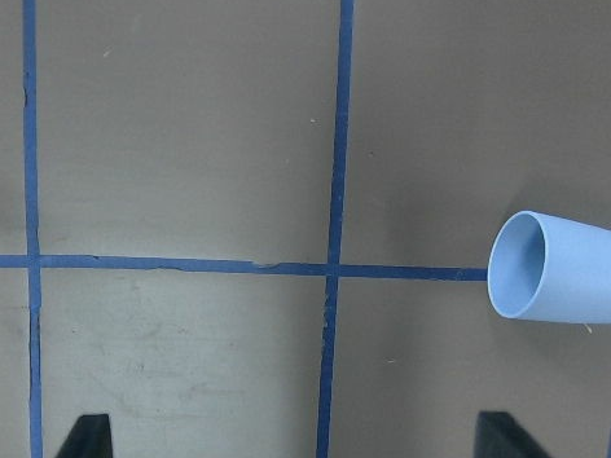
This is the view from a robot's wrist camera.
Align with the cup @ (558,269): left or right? right
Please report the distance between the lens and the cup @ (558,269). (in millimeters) 401
